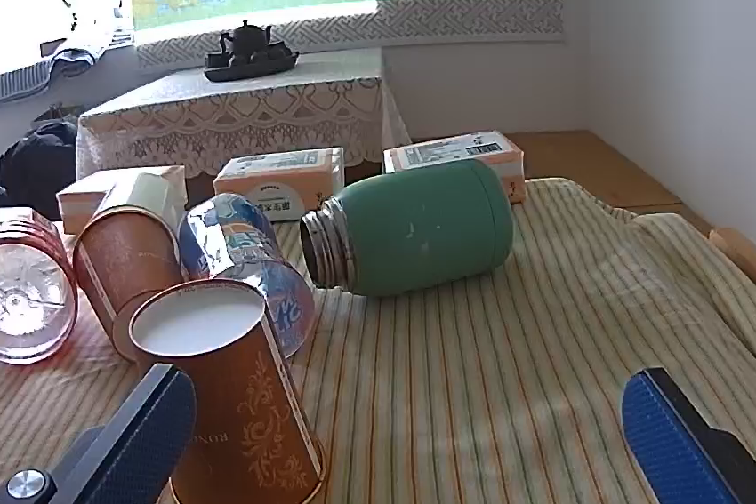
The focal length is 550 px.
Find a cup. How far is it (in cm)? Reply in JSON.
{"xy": [253, 463], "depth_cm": 18.0}
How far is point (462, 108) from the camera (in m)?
1.831
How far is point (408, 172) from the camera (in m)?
0.344
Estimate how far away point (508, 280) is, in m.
0.355
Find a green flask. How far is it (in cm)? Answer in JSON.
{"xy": [426, 227], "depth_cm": 31.9}
